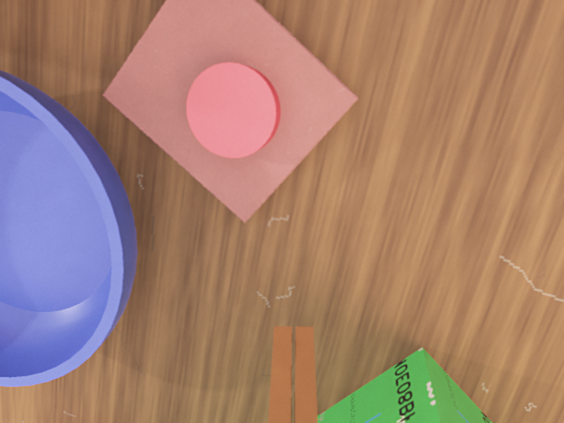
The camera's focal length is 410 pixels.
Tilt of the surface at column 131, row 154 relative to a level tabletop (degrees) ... 0
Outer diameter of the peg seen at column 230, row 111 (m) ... 0.03
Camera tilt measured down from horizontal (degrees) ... 71
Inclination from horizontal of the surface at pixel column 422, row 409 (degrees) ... 90
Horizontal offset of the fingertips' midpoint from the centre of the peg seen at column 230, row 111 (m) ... 0.06
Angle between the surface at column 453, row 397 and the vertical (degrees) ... 0
